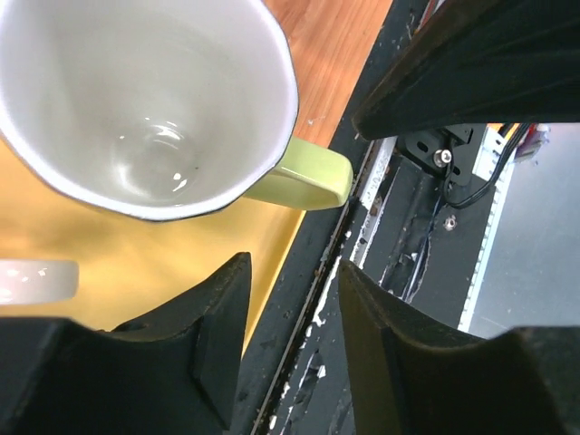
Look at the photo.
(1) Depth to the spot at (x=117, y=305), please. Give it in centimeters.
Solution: Looks like 18.7 cm.
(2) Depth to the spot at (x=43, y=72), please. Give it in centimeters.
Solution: Looks like 10.1 cm.
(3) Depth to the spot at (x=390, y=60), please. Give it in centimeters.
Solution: Looks like 27.5 cm.
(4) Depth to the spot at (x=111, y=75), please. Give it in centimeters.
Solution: Looks like 13.3 cm.
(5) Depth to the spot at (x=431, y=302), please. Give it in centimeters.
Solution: Looks like 26.4 cm.
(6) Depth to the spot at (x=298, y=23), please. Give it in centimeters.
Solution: Looks like 24.7 cm.
